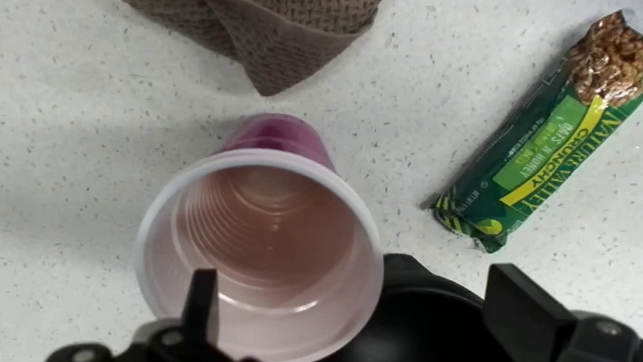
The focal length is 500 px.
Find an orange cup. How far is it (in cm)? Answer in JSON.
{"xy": [268, 249], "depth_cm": 23.9}
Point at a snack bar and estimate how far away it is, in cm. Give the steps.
Pixel: (554, 136)
Opposite edges: (525, 101), (585, 160)
Size in pixels = √((585 - 525)² + (160 - 101)²) = 84 px
Real size ≈ 4.3 cm
Depth = focal length × real size / size in pixels = 500 × 4.3 / 84 = 25.6 cm
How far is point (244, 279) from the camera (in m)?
0.225
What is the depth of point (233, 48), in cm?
26.0
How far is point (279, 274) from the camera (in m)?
0.228
